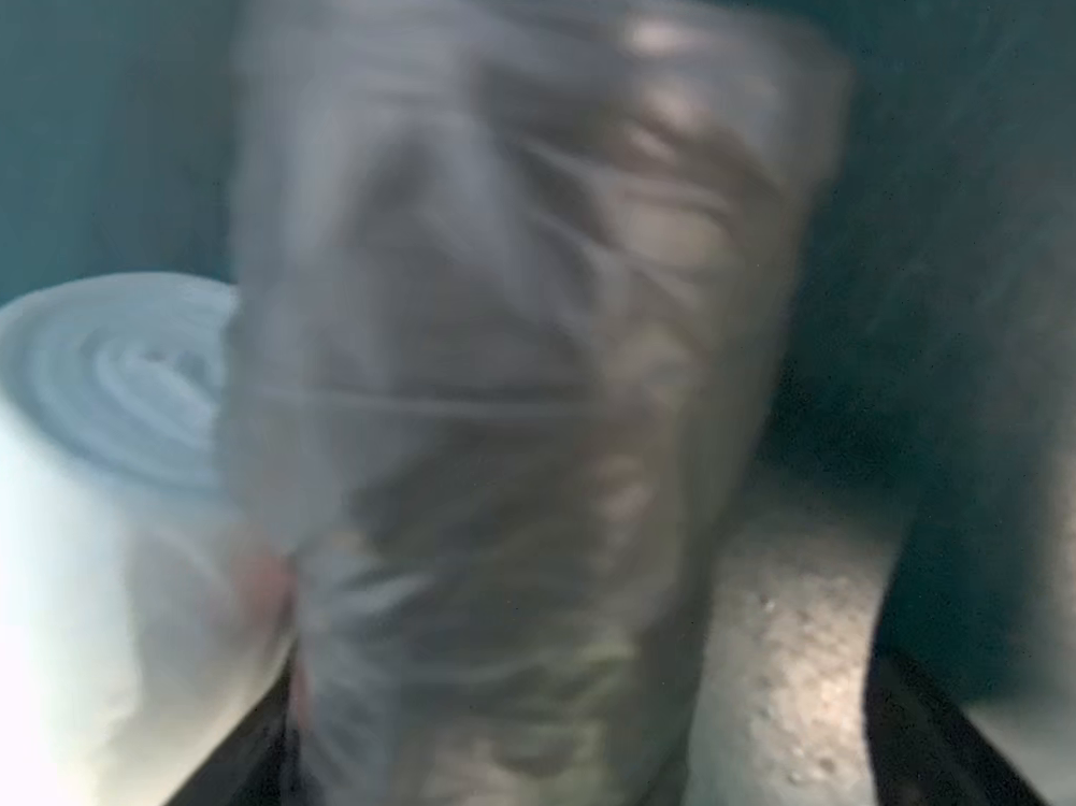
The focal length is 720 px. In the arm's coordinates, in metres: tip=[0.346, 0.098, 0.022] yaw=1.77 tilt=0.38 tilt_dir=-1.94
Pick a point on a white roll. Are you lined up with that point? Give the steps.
White roll: pixel (103, 617)
Where the gripper would land: (636, 647)
Gap right in the image ≈ -0.053 m
Gap up in the image ≈ 0.021 m
Image right, in the arm's axes = (cos(yaw), sin(yaw)) = (cos(1.77), sin(1.77)) = (-0.198, 0.980)
Image up, in the arm's axes = (-sin(yaw), cos(yaw)) = (-0.980, -0.198)
Move = gap right × image right + gap up × image up = -0.053 × (-0.198, 0.980) + 0.021 × (-0.980, -0.198) = (-0.010, -0.056) m
New position = tip + move = (0.346, 0.098) + (-0.010, -0.056) = (0.336, 0.042) m
Length of the move = √((-0.010)² + (-0.056)²) = 0.057 m
Lined up (within 0.02 m)? 0.057 ≥ 0.02, so no
